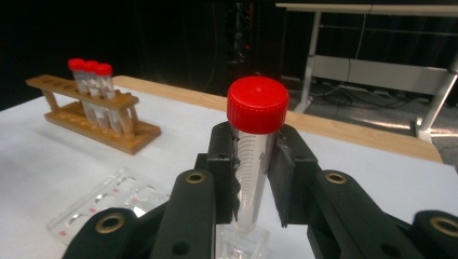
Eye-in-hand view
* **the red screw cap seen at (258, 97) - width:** 0.017 meters.
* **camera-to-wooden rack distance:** 0.447 meters.
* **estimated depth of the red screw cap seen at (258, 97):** 0.067 meters.
